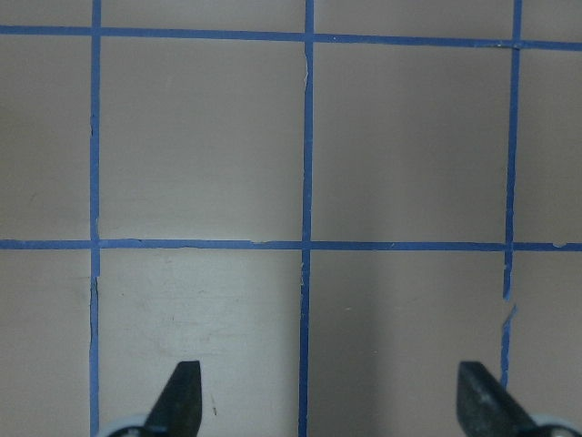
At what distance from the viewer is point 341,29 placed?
486 millimetres

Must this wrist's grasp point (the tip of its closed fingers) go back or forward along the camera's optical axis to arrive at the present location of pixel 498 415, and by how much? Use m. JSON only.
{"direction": "back", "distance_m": 0.045}

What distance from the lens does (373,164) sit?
0.491 meters

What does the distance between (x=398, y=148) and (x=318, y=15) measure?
17.8cm

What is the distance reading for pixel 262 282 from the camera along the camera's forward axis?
48.9 cm

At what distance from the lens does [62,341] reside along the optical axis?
1.575 feet

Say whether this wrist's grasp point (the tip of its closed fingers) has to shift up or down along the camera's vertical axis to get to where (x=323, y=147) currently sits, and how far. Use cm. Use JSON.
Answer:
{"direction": "up", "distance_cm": 14.2}

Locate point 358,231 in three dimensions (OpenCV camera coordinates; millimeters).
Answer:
(76, 13, 493)

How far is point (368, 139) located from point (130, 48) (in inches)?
11.40

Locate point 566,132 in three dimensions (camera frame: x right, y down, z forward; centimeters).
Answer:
(32.4, -10.4, 50.0)

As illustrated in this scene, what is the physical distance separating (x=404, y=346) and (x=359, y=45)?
0.355m

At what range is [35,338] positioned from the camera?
0.479m

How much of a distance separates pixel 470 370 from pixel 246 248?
1.209 feet

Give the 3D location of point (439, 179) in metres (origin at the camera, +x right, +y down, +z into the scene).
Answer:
(0.172, -0.047, 0.495)

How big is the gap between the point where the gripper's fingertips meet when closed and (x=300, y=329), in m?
0.339

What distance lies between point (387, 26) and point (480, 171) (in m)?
0.200

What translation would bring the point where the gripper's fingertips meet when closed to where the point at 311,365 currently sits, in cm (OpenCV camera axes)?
(0.9, 11.3, 33.4)

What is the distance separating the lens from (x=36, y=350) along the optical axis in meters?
0.479

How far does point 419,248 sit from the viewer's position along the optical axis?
1.628 feet

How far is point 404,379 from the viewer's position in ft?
1.638

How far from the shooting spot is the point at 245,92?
1.583ft

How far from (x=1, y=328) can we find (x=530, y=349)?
0.617 meters
